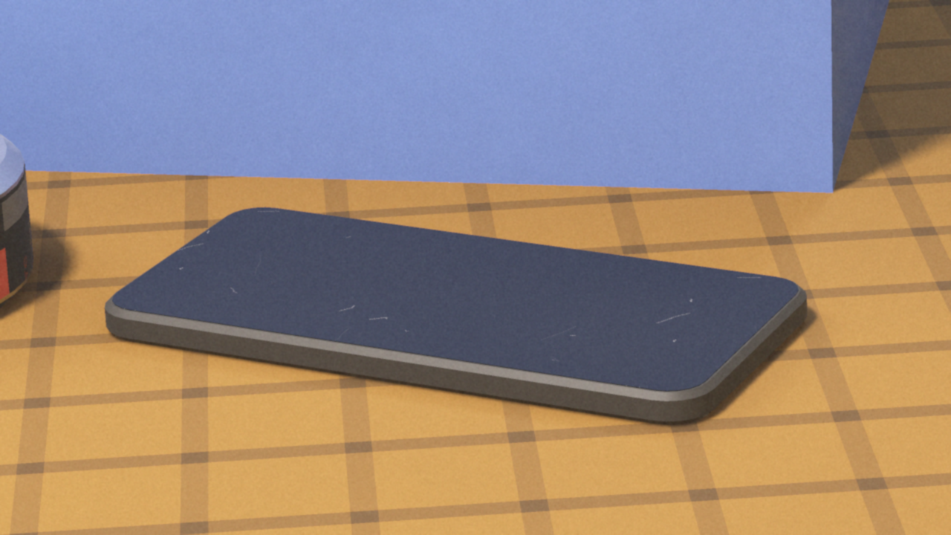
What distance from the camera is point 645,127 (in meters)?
1.016

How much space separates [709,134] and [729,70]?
1.9 centimetres

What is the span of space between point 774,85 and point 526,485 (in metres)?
0.191

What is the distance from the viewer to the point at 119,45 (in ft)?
3.398

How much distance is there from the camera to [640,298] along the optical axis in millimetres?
929

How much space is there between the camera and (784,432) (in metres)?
0.874

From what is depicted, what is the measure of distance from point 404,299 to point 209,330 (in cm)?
4.8

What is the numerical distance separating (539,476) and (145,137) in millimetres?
228

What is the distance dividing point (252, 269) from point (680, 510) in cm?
16.3

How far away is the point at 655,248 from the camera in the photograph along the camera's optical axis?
3.221ft

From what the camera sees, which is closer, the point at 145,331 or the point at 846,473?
the point at 846,473

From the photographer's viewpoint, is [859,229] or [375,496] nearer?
[375,496]

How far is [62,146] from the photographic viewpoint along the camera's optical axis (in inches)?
41.33

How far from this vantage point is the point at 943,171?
40.34 inches

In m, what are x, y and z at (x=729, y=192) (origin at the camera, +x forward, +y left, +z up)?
(1.016, -0.066, 0.019)

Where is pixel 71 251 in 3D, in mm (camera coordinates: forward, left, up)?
(997, 103, 4)

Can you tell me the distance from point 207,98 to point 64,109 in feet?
0.132

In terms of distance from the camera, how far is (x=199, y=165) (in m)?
1.044

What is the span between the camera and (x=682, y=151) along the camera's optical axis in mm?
1017

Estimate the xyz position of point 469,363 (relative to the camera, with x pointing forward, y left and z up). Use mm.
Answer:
(897, 1, -22)
